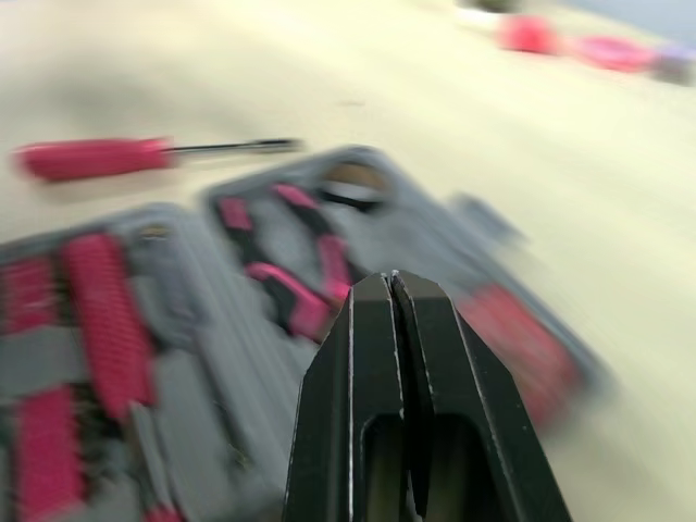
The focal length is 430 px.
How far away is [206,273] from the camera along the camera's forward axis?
0.197 metres

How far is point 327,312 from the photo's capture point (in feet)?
0.605

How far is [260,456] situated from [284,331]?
0.163 feet

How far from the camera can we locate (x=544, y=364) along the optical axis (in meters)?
0.177

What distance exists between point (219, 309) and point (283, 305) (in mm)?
28

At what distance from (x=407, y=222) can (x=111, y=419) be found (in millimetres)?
164

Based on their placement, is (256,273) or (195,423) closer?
(195,423)

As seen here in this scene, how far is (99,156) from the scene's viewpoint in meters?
0.263

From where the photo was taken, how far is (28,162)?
0.829 ft

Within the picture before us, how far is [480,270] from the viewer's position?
21.2cm

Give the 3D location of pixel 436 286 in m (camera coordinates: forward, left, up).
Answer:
(0.083, -0.017, -0.005)

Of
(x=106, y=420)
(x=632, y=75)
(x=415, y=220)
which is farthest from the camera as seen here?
(x=632, y=75)

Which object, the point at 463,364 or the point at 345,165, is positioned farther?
the point at 345,165

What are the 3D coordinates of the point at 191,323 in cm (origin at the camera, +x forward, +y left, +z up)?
(18.3, 6.7, -2.7)

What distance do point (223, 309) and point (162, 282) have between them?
0.037m

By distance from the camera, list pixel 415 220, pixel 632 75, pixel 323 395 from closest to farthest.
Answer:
pixel 323 395
pixel 415 220
pixel 632 75

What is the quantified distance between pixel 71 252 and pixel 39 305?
3.0 centimetres

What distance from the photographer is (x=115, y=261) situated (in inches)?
7.85

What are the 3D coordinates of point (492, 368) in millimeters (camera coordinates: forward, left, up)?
(65, -22, -16)

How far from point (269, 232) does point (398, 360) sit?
0.164 m

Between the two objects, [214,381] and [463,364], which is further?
[214,381]

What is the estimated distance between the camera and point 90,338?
17.1 centimetres

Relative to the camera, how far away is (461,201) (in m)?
0.269
